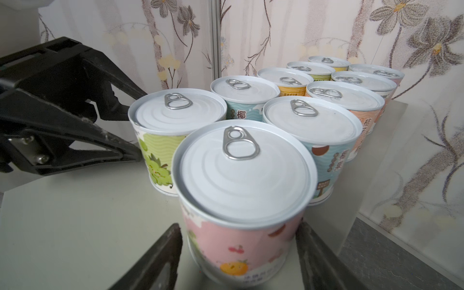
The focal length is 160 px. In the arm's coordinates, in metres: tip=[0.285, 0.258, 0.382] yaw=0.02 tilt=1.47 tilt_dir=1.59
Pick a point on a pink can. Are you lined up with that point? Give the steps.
Pink can: pixel (245, 172)
Going straight down, the gripper lands at: (236, 232)
Gap right in the picture ~ 0.003 m
Gap up in the picture ~ 0.009 m
Picture right, in the arm's axes = (cos(yaw), sin(yaw)) = (cos(0.02), sin(0.02)) = (1.000, 0.020)
Picture up, in the arm's axes = (-sin(yaw), cos(yaw)) = (-0.020, 1.000)
Move = gap right * picture right + gap up * picture up = 0.003 * (1.000, 0.020) + 0.009 * (-0.020, 1.000) = (0.003, 0.009) m
Goal = tip + move = (0.285, 0.258) + (0.003, 0.009) = (0.288, 0.267) m
Length of the move = sqrt(0.003**2 + 0.009**2) = 0.009 m
Lined up (within 0.02 m)? 0.009 < 0.02, so yes
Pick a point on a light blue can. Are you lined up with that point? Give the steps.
Light blue can: pixel (245, 92)
Going straight down, the gripper lands at: (236, 232)
Gap right in the picture ~ 0.008 m
Gap up in the picture ~ 0.121 m
Picture right, in the arm's axes = (cos(yaw), sin(yaw)) = (cos(0.02), sin(0.02)) = (1.000, 0.020)
Picture up, in the arm's axes = (-sin(yaw), cos(yaw)) = (-0.020, 1.000)
Move = gap right * picture right + gap up * picture up = 0.008 * (1.000, 0.020) + 0.121 * (-0.020, 1.000) = (0.006, 0.121) m
Goal = tip + move = (0.285, 0.258) + (0.006, 0.121) = (0.291, 0.379) m
Length of the move = sqrt(0.006**2 + 0.121**2) = 0.121 m
Lined up (within 0.02 m)? 0.121 >= 0.02, so no
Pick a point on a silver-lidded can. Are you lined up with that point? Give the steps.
Silver-lidded can: pixel (168, 113)
Going straight down, the gripper lands at: (236, 232)
Gap right in the picture ~ -0.055 m
Gap up in the picture ~ 0.067 m
Picture right, in the arm's axes = (cos(yaw), sin(yaw)) = (cos(0.02), sin(0.02)) = (1.000, 0.020)
Picture up, in the arm's axes = (-sin(yaw), cos(yaw)) = (-0.020, 1.000)
Move = gap right * picture right + gap up * picture up = -0.055 * (1.000, 0.020) + 0.067 * (-0.020, 1.000) = (-0.056, 0.066) m
Goal = tip + move = (0.285, 0.258) + (-0.056, 0.066) = (0.229, 0.324) m
Length of the move = sqrt((-0.056)**2 + 0.066**2) = 0.087 m
Lined up (within 0.02 m)? 0.087 >= 0.02, so no
